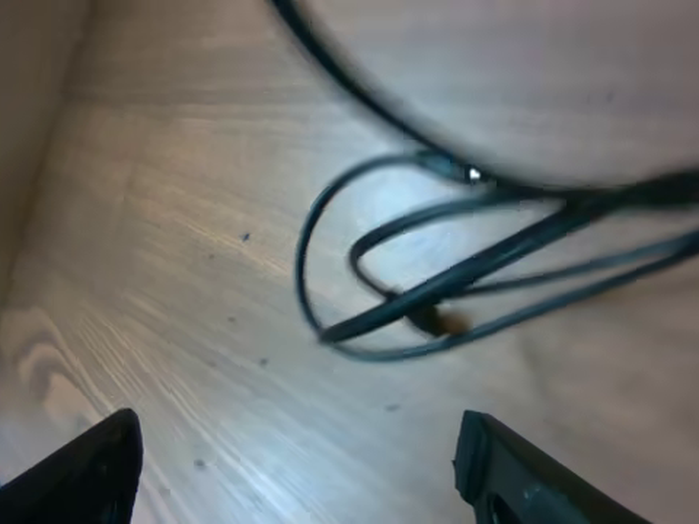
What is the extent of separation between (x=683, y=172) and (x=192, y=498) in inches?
15.39

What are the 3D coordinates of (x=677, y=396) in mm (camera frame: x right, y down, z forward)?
(142, 58, 217)

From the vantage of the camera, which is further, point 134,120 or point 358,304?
point 134,120

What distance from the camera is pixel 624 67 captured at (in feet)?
0.812

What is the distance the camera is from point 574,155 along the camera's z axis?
254 mm

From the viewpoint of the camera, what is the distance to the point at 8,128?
599mm

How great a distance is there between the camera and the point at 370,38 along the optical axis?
0.340 meters

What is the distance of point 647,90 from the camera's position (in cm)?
24.0

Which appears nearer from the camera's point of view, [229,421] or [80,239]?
[229,421]

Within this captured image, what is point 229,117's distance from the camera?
41.7 cm

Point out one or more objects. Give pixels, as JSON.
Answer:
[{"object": "cables", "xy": [428, 284]}]

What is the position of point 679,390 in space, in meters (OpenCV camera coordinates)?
(0.142, 0.056, 0.217)

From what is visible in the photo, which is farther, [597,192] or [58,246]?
[58,246]

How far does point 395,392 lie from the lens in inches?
11.39

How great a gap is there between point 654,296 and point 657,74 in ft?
0.350

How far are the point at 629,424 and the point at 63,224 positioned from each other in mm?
618

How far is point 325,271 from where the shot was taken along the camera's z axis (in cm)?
33.2

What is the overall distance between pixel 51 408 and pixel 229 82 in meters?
0.430
